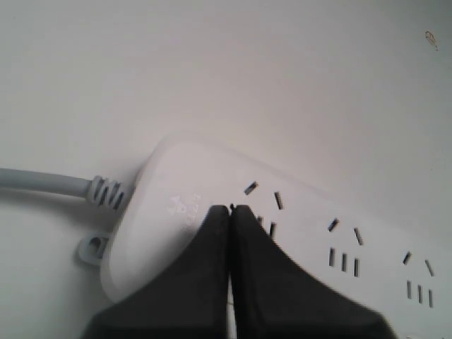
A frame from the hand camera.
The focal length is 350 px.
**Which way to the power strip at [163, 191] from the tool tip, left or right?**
left

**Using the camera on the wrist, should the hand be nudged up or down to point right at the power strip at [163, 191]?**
up

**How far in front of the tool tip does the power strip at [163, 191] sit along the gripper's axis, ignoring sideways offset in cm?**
1.8

